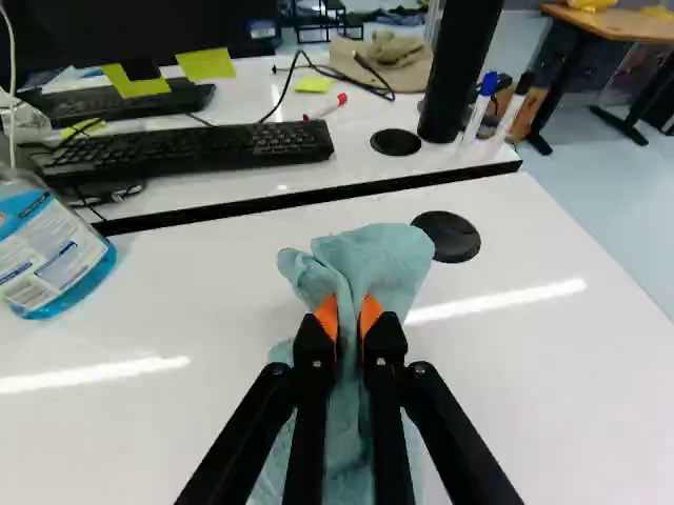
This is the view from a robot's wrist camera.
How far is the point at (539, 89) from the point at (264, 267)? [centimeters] 217.5 centimeters
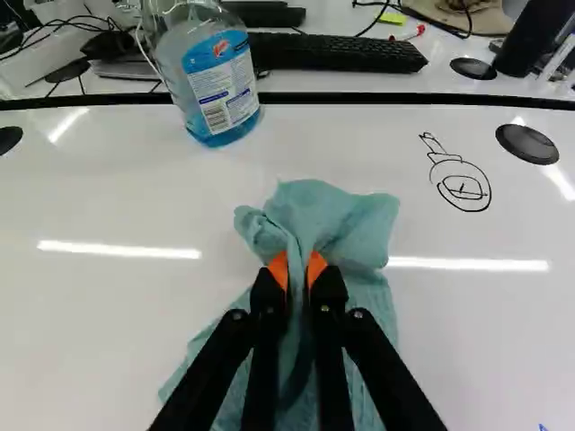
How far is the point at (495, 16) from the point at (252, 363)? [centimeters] 88.6 centimeters
